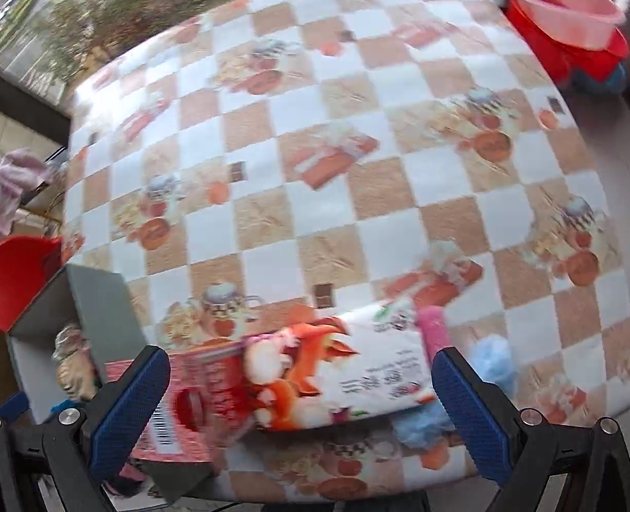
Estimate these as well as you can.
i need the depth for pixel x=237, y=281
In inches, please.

13.4 inches

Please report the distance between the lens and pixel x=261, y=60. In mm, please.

381 millimeters

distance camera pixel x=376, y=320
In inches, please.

9.7 inches

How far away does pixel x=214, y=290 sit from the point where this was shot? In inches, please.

13.5 inches

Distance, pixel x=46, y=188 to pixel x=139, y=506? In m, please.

1.285 meters

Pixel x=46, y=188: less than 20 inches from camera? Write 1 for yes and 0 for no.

0

